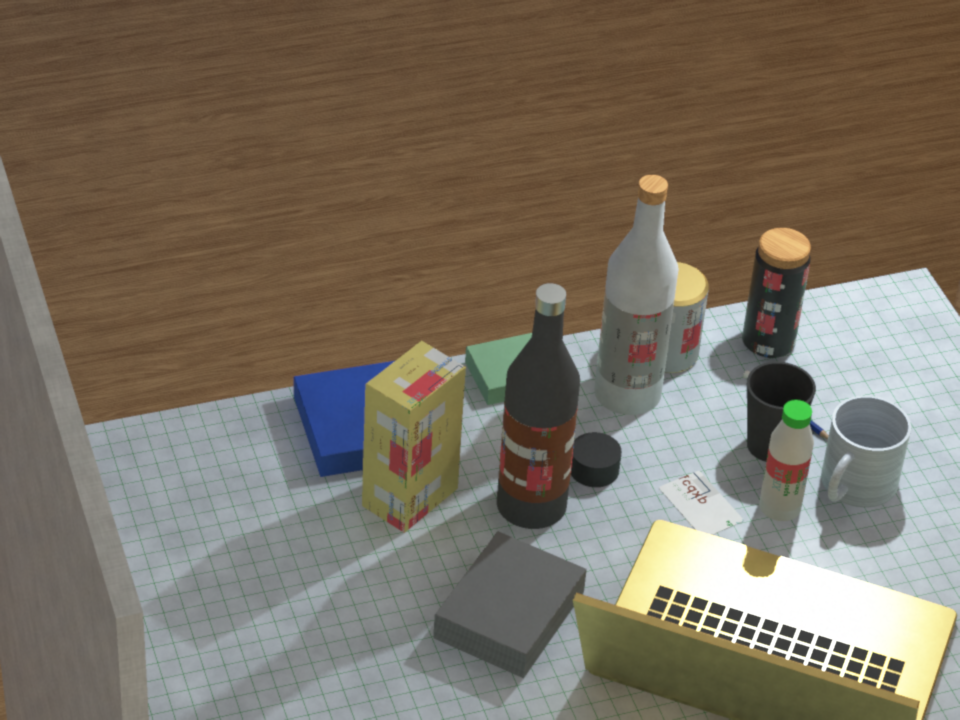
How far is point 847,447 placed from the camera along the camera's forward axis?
9.162 ft

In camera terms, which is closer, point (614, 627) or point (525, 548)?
point (614, 627)

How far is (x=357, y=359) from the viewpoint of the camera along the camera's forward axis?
4205 mm

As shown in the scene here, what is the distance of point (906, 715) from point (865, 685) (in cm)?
5.2

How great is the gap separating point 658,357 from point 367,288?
150.6 cm

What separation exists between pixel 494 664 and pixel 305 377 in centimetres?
43.4

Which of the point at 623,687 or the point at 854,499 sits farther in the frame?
the point at 854,499

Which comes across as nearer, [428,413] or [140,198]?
[428,413]

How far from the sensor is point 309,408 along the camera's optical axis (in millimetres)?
2861

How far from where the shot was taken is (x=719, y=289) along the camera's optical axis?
437.6 centimetres

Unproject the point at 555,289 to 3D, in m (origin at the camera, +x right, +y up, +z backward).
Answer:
(0.075, 0.070, -2.619)

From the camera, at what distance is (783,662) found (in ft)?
7.91

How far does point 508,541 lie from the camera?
8.938 feet

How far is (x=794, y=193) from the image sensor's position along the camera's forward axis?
4573 mm

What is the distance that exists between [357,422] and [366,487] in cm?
9.9

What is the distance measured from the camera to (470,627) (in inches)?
103.74

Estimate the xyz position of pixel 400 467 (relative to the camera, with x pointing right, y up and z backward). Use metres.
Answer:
(-0.082, -0.111, -2.717)
